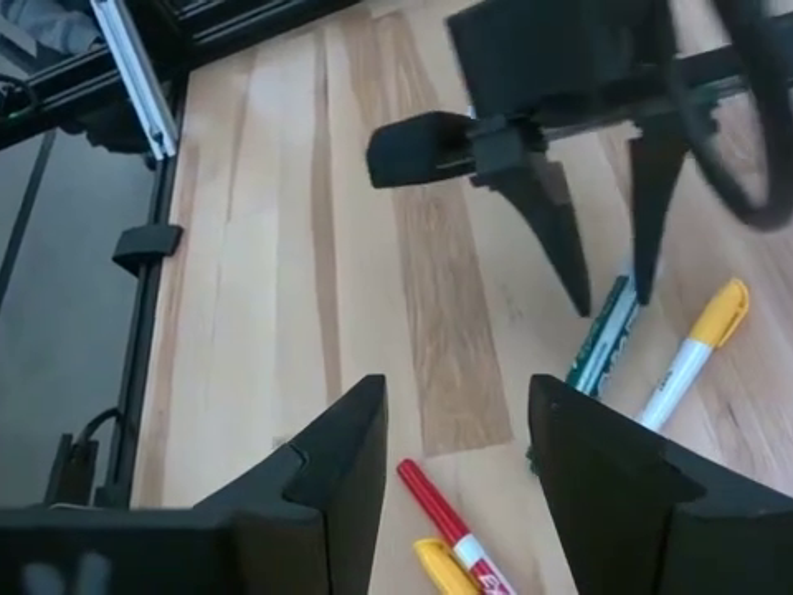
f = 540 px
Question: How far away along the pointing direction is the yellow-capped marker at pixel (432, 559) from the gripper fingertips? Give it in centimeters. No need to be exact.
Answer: 9 cm along the approach axis.

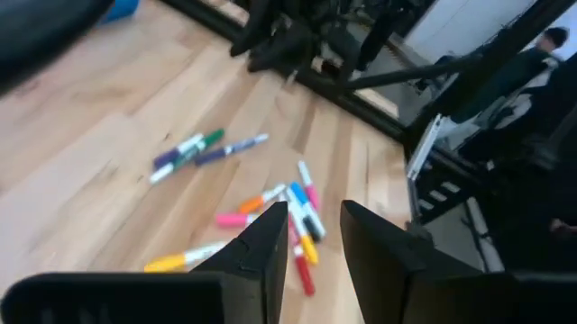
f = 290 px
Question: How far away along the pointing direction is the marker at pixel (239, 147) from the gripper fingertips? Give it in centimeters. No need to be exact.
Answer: 32 cm along the approach axis.

